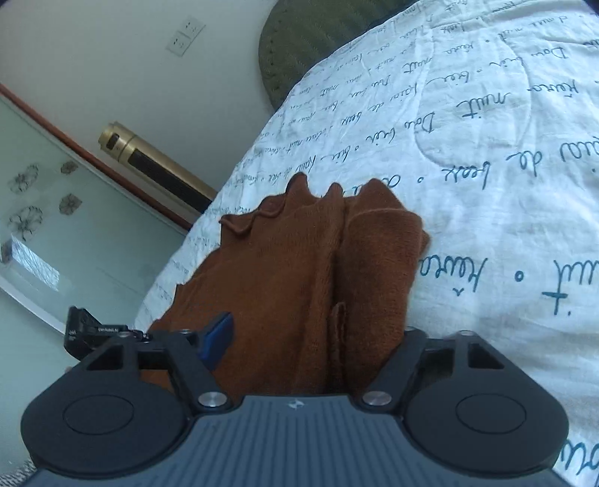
What's the range from the camera to the surface at column 185, row 161 (cm)? Roughly is fine.
Answer:
120 cm
Okay, the surface at column 200, row 251 versus the gold cylinder seen at column 149, row 157: which one's closer to the camera?
Answer:
The surface at column 200, row 251
the surface at column 315, row 114 or the surface at column 109, row 137 nearer to camera
Answer:
The surface at column 315, row 114
12 cm: is the surface at column 353, row 133 farther than that from the camera?
Answer:
Yes
How far back from the lens is the surface at column 379, row 292 (cm)? Roughly is fine.
Answer:
10 cm
What's the camera's distance to the surface at column 526, row 241 (cm)? Roughly is fine.
Answer:
9 cm
Checking: how far is the gold cylinder seen at column 149, row 157 from the surface at column 185, row 161 (cm)? Roughly is fine.
Answer:
26 cm
